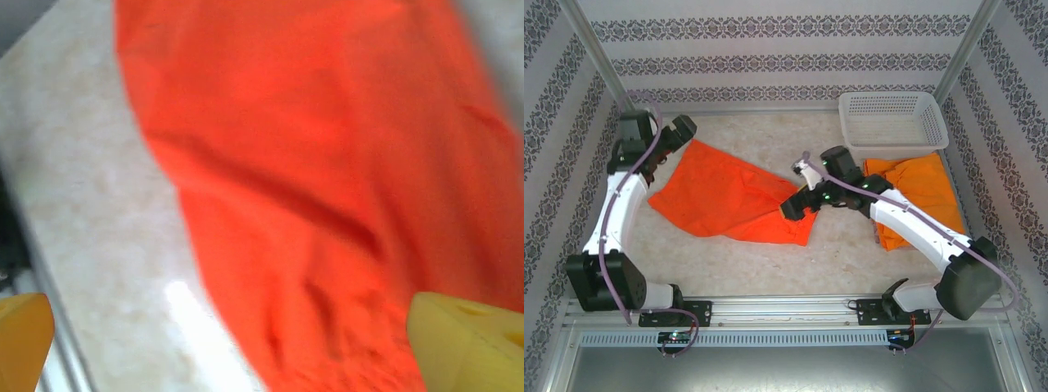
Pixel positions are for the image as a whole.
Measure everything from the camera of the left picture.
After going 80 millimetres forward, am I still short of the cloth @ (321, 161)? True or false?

true

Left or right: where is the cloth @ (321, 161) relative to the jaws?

right

